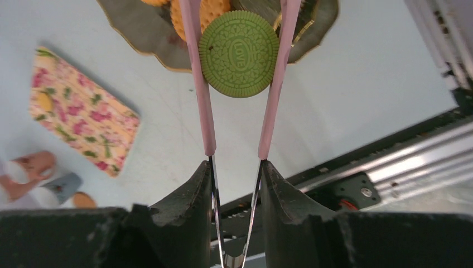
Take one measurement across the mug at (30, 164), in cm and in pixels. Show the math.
Physical span ≈ 7.2 cm
Opposite edges: (28, 154), (35, 180)
Span in the image = √((35 − 28)² + (180 − 154)²) = 27 px
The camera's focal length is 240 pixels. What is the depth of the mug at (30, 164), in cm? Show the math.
Distance = focal length × physical span ÷ span in the image = 240 × 7.2 ÷ 27 = 64.0 cm
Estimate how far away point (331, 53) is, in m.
0.384
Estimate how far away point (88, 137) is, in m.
0.609
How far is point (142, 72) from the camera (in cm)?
49.9
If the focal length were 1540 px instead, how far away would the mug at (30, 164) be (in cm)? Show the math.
Distance = focal length × physical span ÷ span in the image = 1540 × 7.2 ÷ 27 = 410.7 cm
